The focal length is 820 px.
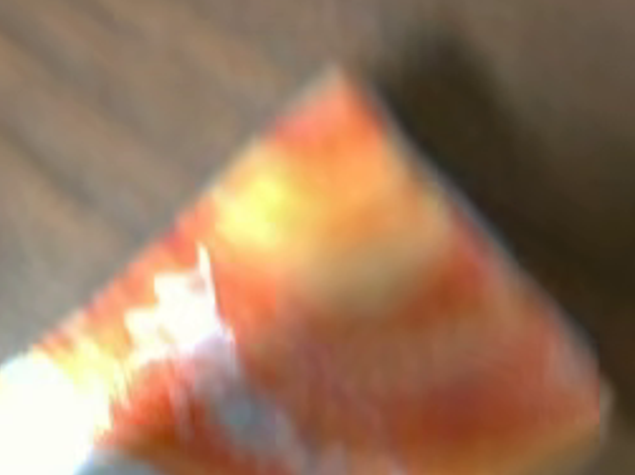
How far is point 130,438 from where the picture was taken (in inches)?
3.87

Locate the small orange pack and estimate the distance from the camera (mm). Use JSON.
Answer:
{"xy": [277, 400], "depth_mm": 95}

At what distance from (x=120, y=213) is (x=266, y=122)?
0.028m

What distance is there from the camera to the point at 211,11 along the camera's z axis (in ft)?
0.424

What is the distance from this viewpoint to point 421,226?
94 mm

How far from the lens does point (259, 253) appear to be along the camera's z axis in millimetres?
95

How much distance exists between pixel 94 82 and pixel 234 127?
2.5 cm

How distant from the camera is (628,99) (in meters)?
0.117

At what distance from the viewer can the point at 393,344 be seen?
0.306ft

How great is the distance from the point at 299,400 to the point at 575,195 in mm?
51

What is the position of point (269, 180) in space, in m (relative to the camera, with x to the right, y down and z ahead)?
(-0.006, -0.006, 0.096)

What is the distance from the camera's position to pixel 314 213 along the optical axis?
0.094 m

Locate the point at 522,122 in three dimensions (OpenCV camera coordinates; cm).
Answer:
(2.9, -1.6, 12.0)

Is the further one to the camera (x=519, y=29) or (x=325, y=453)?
(x=519, y=29)

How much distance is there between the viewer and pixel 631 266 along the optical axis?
117mm

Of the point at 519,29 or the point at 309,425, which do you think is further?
the point at 519,29

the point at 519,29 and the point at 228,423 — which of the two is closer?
the point at 228,423
